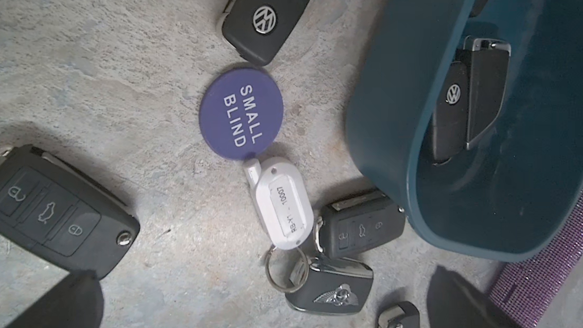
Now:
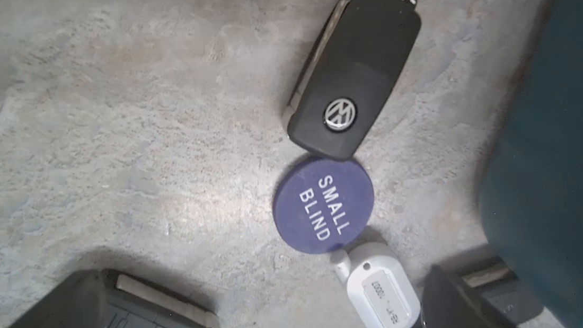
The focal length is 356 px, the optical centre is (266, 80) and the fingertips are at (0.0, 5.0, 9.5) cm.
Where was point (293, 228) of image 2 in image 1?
[215, 131]
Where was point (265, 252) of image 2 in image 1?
[187, 155]
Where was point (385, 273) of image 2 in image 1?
[288, 180]
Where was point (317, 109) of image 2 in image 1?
[247, 10]
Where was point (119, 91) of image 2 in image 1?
out of view
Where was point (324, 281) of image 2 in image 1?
[236, 193]
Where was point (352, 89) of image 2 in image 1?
[274, 0]
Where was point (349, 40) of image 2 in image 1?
out of view
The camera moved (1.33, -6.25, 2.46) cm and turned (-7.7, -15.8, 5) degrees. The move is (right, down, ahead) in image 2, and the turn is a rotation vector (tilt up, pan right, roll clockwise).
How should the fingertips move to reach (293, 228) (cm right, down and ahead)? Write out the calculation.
Same point in image 1: (215, 131)
Lens distortion: small
With the camera's turn undone = (215, 131) rotated by (7.7, 15.8, -5) degrees = (316, 82)
Disparity in y = 82 - 228 = -146 px
Pixels from centre = 82 - 80 = 2 px
Depth = (focal length × move down - pixels from centre × move ahead) / disparity = (356 × (-6.25) - 2 × 2.46) / (-146) = (-2225 - 4.92) / (-146) = -2229.92 / (-146) = 15.3 cm
Right of the camera ≈ 1.2 cm
Down from the camera ≈ 5.9 cm
Offset = (right, down, depth) - fingertips = (1.2, 5.9, 15.3) - (0.0, 5.0, 9.5) = (1.2, 0.9, 5.8) cm
Between the fingers? no
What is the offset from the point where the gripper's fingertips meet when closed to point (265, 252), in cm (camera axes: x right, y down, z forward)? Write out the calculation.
Same point in image 1: (187, 155)
Lens distortion: small
With the camera's turn undone = (187, 155) rotated by (7.7, 15.8, -5) degrees = (292, 107)
Disparity in y = 107 - 252 = -145 px
Pixels from centre = 107 - 80 = 27 px
Depth = (focal length × move down - pixels from centre × move ahead) / disparity = (356 × (-6.25) - 27 × 2.46) / (-145) = (-2225 - 66.42) / (-145) = -2291.42 / (-145) = 15.8 cm
Right of the camera ≈ 0.0 cm
Down from the camera ≈ 7.1 cm
Offset = (right, down, depth) - fingertips = (0.0, 7.1, 15.8) - (0.0, 5.0, 9.5) = (0.0, 2.1, 6.3) cm
Between the fingers? no
